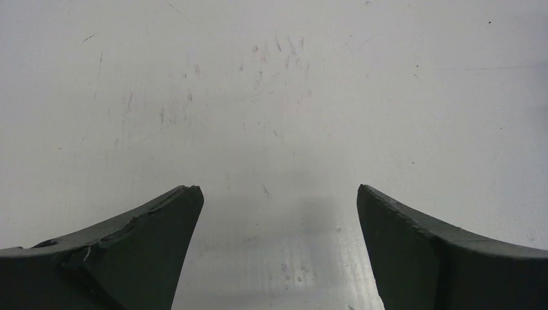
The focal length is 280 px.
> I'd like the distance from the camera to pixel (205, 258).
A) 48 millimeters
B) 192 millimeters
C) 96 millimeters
B
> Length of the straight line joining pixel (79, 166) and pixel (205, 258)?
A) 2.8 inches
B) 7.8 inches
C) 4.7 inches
C
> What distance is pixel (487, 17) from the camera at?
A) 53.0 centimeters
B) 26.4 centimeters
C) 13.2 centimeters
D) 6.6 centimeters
B
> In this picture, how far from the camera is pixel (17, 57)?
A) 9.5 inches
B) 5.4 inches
A
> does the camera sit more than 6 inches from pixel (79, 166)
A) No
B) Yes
B
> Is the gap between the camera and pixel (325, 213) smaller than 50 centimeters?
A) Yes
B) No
A
